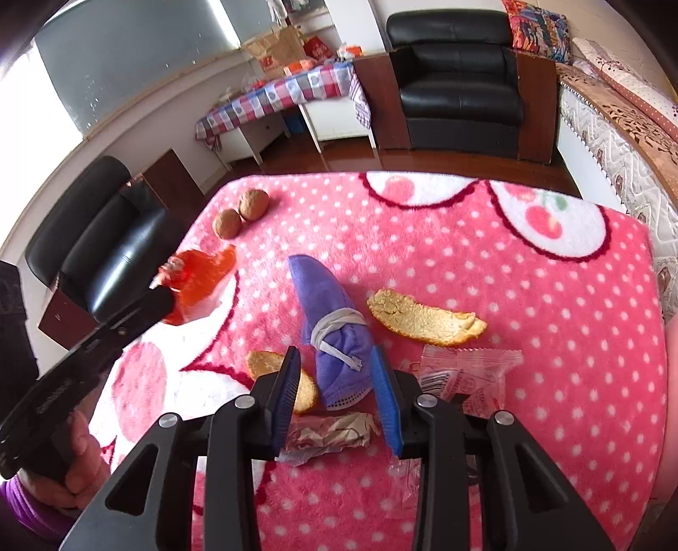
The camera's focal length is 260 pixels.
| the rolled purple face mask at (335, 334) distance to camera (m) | 0.141 |
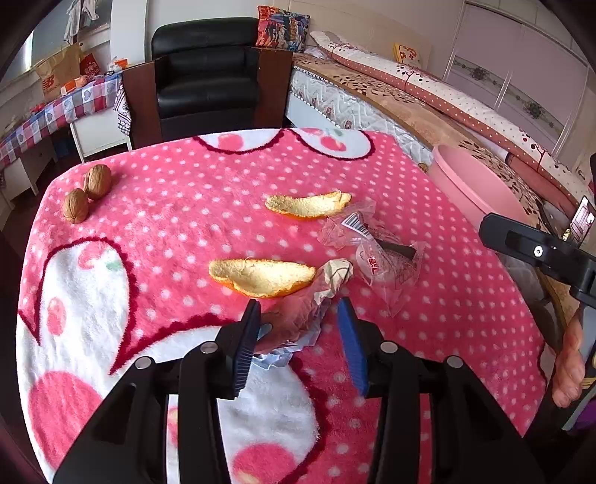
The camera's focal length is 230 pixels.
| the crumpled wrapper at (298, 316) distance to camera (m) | 0.119 |
